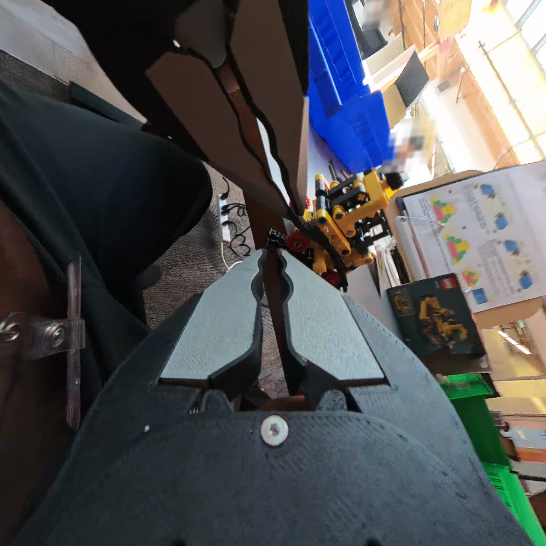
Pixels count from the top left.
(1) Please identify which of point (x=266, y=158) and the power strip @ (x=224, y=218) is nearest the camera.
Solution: point (x=266, y=158)
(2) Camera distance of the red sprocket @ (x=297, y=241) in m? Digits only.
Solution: 0.160
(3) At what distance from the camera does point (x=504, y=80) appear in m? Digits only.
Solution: 4.707
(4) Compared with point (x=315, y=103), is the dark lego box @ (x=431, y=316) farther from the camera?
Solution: Yes
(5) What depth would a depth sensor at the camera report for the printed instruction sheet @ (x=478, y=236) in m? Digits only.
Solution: 0.500
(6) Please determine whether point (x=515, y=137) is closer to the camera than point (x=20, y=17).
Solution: No
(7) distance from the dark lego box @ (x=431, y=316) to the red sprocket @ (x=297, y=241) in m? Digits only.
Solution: 0.410
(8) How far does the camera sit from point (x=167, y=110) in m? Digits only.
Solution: 0.106
